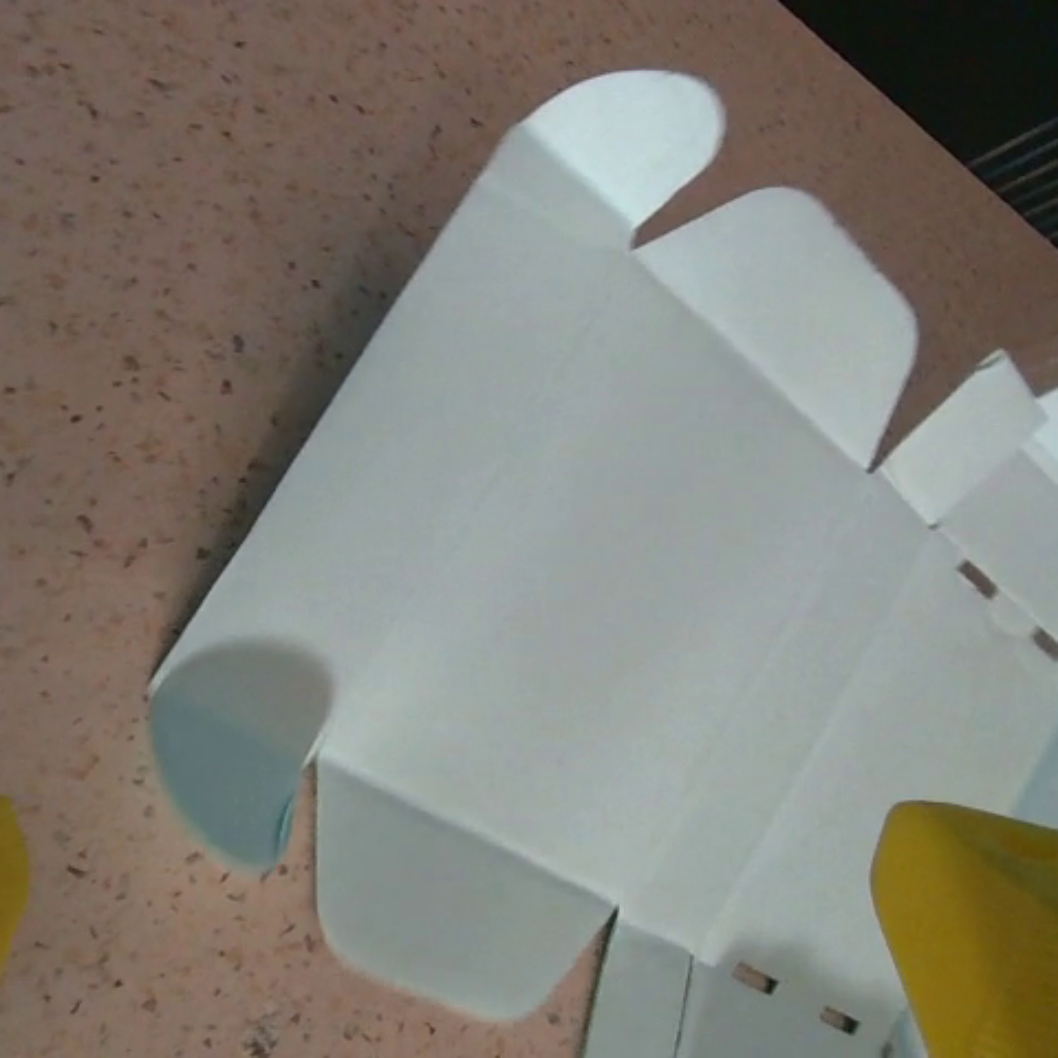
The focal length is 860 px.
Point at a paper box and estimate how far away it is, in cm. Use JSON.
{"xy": [602, 633], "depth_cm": 23.0}
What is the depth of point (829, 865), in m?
0.280
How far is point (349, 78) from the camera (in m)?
0.243
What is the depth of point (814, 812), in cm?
27.3
